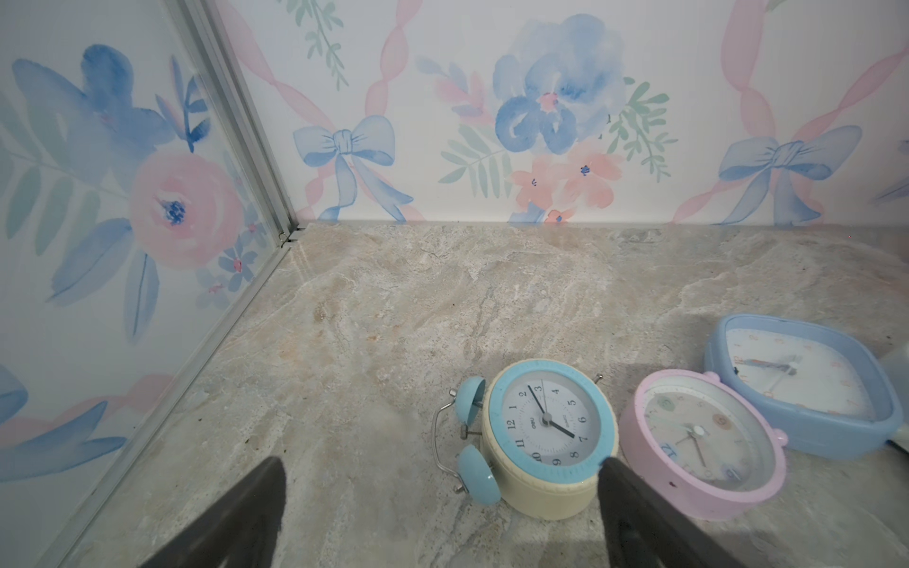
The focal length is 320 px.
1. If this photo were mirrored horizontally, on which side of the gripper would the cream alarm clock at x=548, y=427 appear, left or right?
Left.
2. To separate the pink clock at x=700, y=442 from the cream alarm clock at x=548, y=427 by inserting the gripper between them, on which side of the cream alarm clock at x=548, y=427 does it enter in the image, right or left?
Right.
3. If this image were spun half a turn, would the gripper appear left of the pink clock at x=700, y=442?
No.
